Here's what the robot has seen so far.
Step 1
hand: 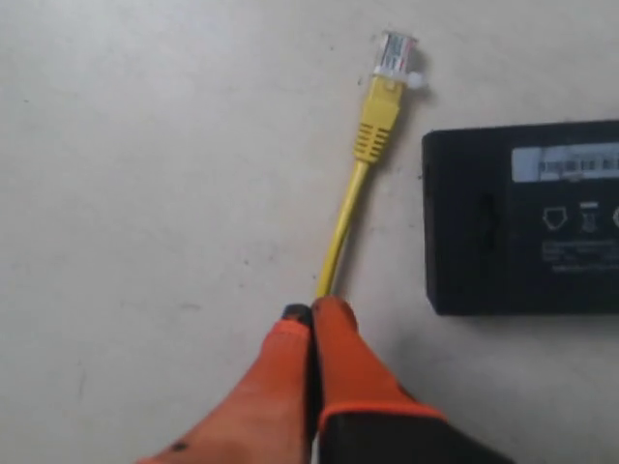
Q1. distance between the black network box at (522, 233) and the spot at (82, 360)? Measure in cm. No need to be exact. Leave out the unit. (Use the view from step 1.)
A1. 16

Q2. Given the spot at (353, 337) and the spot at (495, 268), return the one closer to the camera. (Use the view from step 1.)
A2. spot at (353, 337)

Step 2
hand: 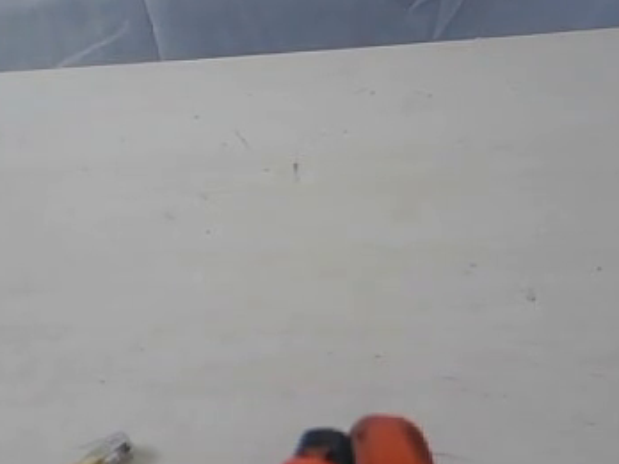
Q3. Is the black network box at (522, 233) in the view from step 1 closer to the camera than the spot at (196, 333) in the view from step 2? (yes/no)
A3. Yes

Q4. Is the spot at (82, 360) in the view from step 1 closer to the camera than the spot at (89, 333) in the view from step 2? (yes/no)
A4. Yes

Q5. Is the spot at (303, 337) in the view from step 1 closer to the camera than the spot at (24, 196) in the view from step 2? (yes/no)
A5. Yes

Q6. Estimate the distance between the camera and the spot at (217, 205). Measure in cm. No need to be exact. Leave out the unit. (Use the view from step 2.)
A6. 50

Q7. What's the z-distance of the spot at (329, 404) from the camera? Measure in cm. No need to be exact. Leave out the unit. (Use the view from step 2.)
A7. 36

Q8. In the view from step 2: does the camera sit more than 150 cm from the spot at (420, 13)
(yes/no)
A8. No

